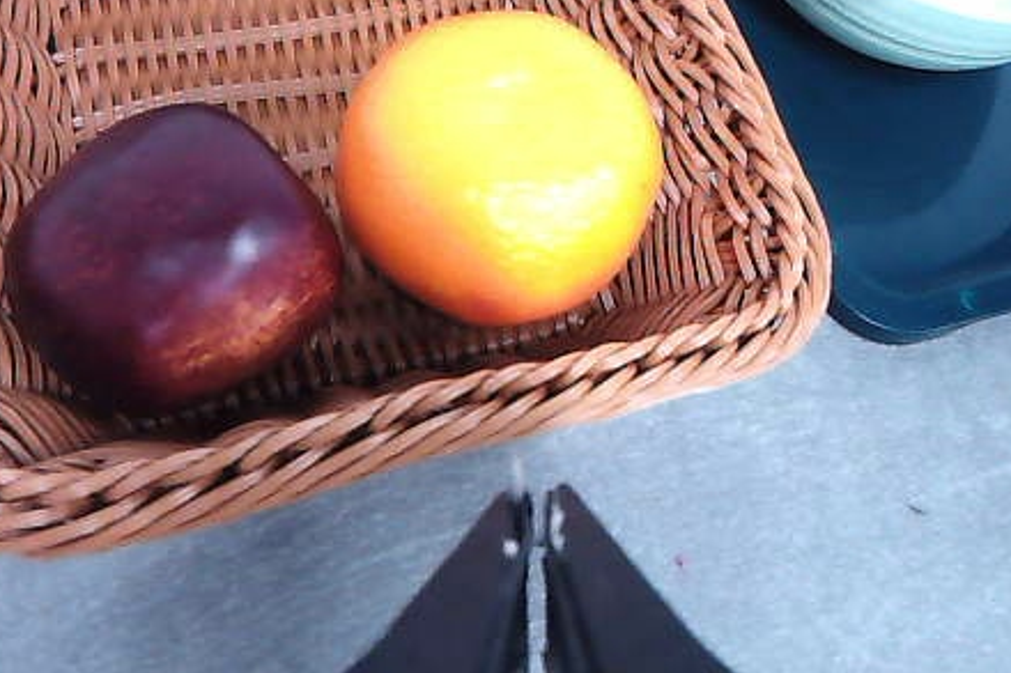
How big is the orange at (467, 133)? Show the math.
Real span ~ 7.4 cm
Opposite edges: (387, 53), (611, 277)
Span in pixels = sqrt((611 - 387)**2 + (277 - 53)**2) = 317 px
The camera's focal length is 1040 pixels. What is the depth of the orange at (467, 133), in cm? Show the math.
Distance = focal length * real span / span in pixels = 1040 * 7.4 / 317 = 24.3 cm
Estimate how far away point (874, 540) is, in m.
0.28
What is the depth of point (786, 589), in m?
0.27
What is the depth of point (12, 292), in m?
0.22
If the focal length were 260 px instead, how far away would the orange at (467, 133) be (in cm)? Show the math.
Distance = focal length * real span / span in pixels = 260 * 7.4 / 317 = 6.1 cm
